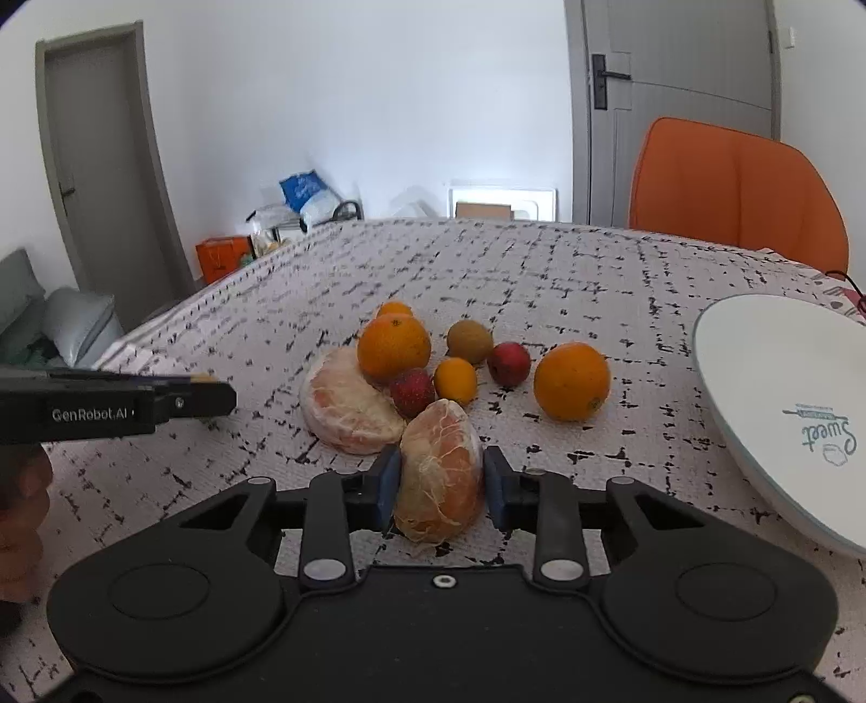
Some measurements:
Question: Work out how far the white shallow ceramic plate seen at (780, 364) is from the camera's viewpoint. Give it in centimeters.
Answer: The camera is 18.9 cm from the white shallow ceramic plate seen at (780, 364).

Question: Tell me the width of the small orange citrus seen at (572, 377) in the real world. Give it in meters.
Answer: Probably around 0.037 m.

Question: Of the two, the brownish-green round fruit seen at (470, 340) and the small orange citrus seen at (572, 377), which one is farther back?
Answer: The brownish-green round fruit, by depth.

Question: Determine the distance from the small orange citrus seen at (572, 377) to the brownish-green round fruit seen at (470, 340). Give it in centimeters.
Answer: Roughly 7.2 cm in a straight line.

